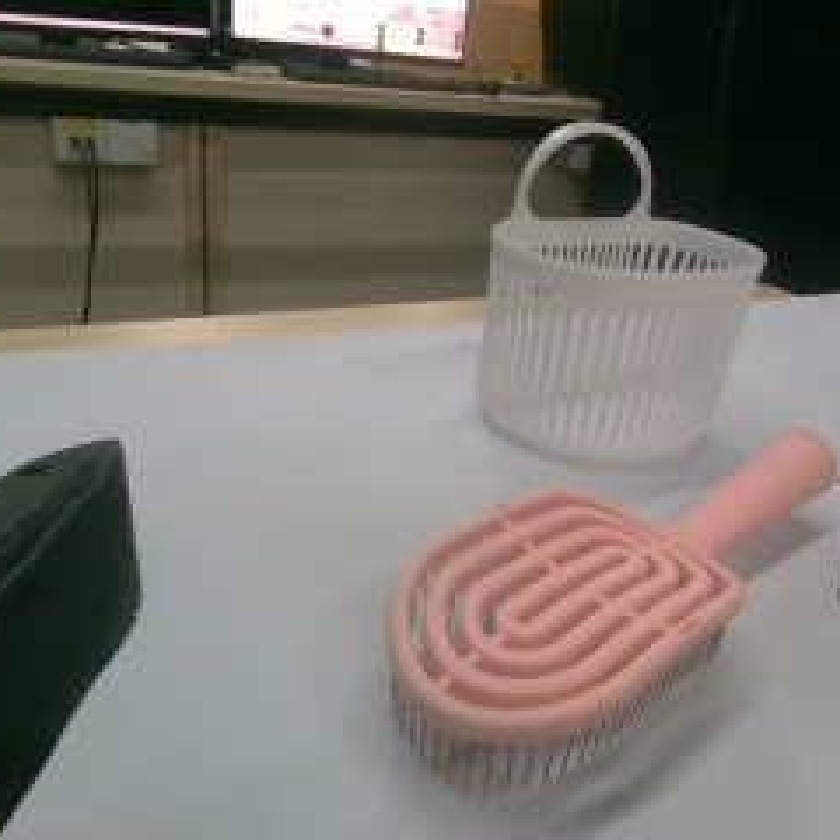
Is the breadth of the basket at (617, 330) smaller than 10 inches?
yes

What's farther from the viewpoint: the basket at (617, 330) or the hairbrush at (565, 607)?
the basket

